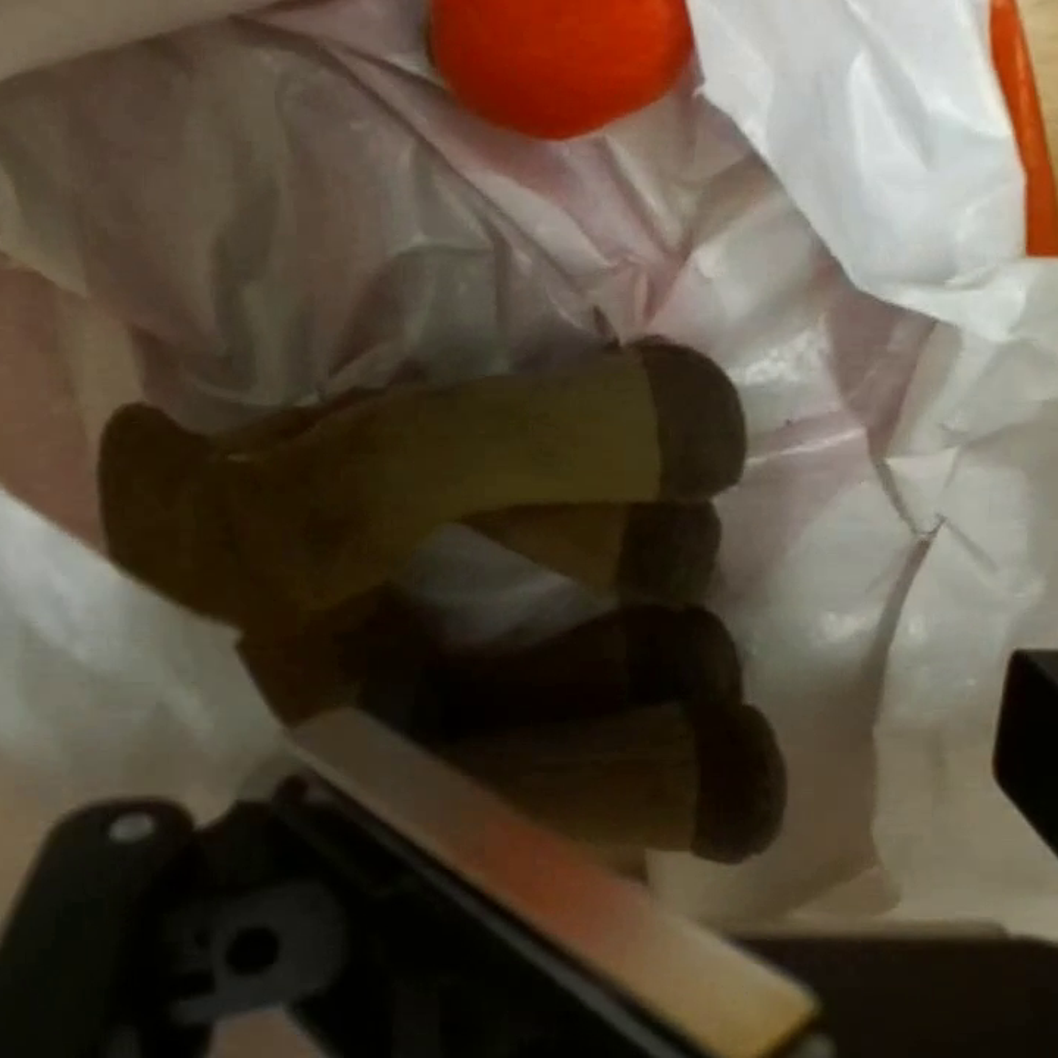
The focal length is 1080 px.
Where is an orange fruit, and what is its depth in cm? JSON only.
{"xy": [550, 63], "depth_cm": 17.5}
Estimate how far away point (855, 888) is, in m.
0.26
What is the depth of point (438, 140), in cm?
20.8
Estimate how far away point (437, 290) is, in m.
0.22
